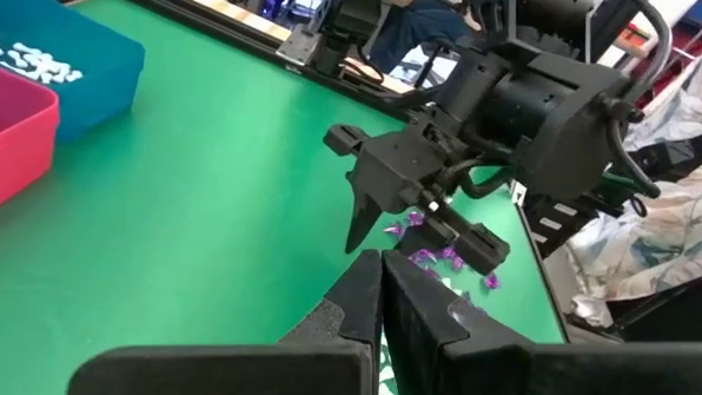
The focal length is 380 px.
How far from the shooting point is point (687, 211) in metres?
1.98

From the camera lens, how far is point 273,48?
27.68 inches

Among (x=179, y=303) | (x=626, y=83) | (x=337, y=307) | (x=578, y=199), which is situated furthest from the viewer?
(x=578, y=199)

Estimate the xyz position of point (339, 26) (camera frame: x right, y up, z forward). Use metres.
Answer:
(-0.018, 0.269, 0.602)

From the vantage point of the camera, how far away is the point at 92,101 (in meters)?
0.37

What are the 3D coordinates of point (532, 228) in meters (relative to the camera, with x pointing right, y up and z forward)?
(0.397, -0.067, 0.835)

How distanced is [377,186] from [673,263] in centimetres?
232.8

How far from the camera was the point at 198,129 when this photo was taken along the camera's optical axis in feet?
1.54

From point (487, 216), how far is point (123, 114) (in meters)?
0.52

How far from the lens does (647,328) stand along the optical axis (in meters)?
1.75

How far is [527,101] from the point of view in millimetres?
252

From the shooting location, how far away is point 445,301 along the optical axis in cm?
7.4

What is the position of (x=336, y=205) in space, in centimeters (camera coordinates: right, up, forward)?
(-1.8, -1.0, 47.1)

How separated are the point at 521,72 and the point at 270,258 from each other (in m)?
0.27

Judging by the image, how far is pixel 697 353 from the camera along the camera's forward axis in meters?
0.04

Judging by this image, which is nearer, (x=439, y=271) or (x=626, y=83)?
(x=626, y=83)

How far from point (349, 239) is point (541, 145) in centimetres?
19.6

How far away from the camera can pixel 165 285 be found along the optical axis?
1.002ft

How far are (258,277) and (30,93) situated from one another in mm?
242

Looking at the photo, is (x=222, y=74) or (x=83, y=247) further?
(x=222, y=74)

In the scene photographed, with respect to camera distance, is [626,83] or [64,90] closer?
[626,83]

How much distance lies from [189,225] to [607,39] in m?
0.65

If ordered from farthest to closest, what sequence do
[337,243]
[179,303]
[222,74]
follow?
[222,74], [337,243], [179,303]
